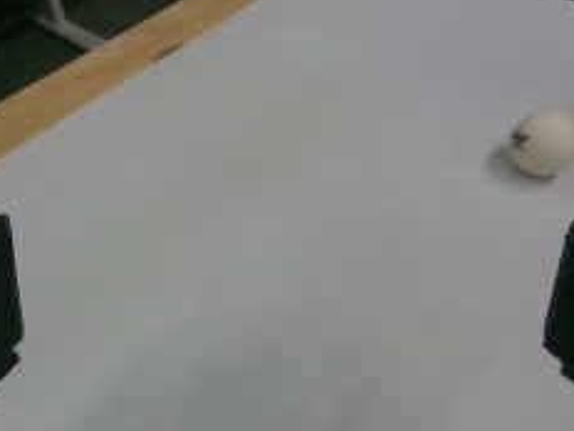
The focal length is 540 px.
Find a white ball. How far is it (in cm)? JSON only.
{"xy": [548, 137], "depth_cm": 31.4}
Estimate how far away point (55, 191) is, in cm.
36.3
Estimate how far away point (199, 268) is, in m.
0.309
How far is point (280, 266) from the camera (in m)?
0.306
